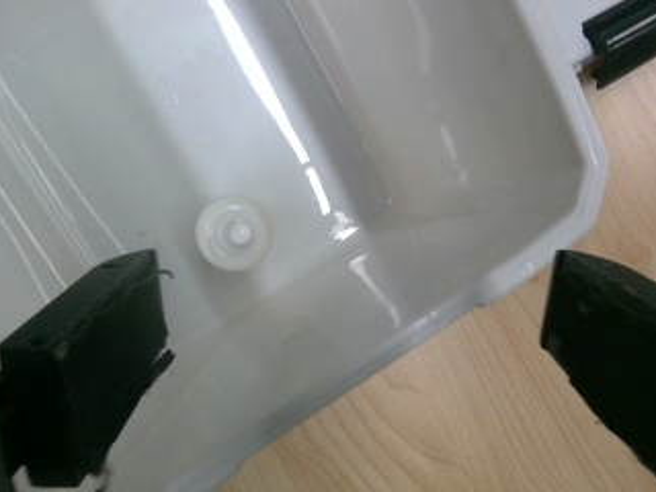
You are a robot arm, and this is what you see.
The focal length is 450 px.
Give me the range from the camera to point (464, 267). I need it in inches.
~5.2 inches
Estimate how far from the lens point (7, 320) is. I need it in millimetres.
~203 millimetres
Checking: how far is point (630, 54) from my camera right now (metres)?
~0.241 metres
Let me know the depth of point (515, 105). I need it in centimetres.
~14.2 centimetres
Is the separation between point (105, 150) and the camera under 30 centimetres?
yes
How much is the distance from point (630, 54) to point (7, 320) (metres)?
~0.343 metres
